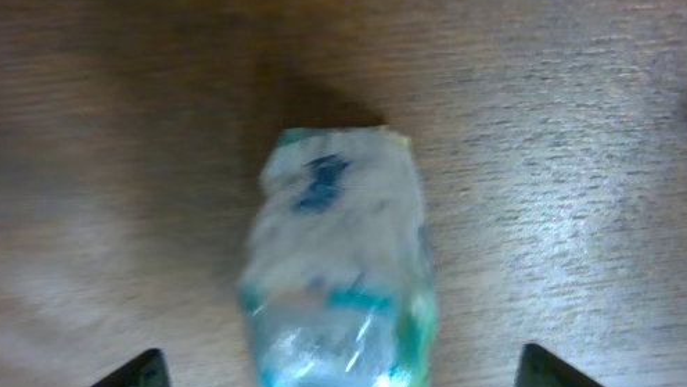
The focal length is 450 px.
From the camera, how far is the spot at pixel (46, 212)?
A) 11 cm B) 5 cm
A
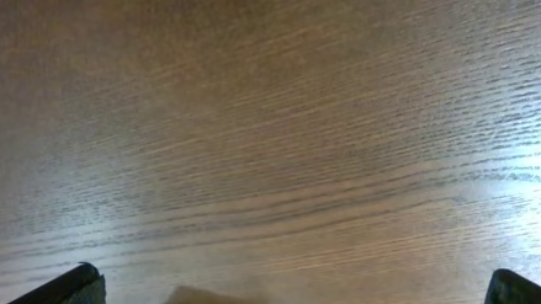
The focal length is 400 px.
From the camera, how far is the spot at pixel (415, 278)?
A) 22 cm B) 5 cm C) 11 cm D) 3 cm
A
